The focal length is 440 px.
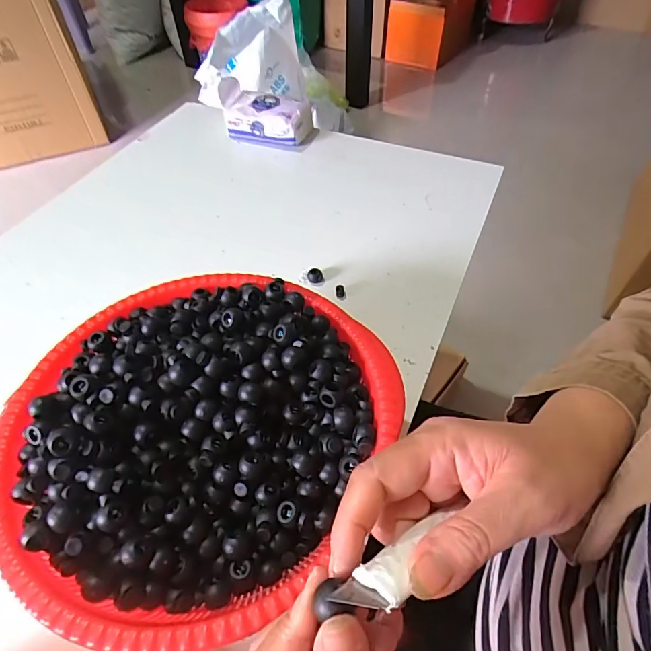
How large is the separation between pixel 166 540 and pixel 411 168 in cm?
50.9

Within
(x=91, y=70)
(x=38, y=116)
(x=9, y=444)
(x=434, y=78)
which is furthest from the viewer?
(x=91, y=70)

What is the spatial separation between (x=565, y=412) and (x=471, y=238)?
0.988 ft

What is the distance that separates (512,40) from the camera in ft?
6.21

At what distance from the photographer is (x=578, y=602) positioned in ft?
0.75

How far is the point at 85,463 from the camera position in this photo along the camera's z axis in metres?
0.24

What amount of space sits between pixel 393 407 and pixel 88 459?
0.582 feet

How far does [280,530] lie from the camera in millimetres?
257

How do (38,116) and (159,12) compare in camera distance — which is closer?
(38,116)

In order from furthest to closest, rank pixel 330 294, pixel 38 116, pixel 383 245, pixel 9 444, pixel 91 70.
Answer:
1. pixel 91 70
2. pixel 38 116
3. pixel 383 245
4. pixel 330 294
5. pixel 9 444

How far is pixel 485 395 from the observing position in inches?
37.07

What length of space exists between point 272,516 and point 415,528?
0.10 meters

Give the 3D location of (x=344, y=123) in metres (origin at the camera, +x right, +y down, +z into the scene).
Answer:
(0.068, -0.713, 1.546)

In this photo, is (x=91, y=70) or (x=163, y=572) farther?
(x=91, y=70)

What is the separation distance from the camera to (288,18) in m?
1.29

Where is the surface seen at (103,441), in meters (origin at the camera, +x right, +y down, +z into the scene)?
(-0.127, 0.067, 0.251)

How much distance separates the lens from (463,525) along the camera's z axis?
164 mm

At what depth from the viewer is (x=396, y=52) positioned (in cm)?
191.7

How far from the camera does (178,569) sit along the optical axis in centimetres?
24.0

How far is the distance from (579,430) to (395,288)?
0.857ft

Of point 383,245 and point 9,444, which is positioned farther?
point 383,245

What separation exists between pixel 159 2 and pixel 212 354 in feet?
7.30

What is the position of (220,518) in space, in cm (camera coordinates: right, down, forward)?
(-6.3, 11.6, 26.3)
